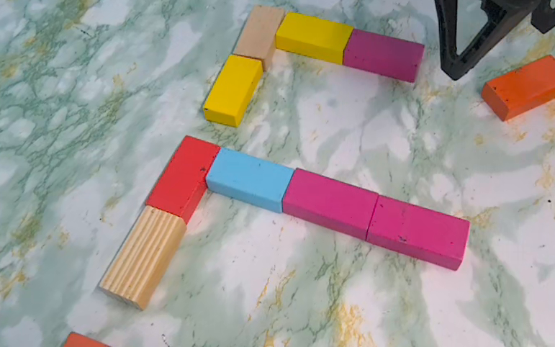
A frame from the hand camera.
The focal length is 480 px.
### quick q: point (554, 35) under 60 cm from the cam?
yes

### Taking 21 cm as the threshold, is point (19, 204) beyond it from the camera?
yes

### What distance separates point (497, 233) from the camera? Answer in cm. Leave out the unit.
32.1

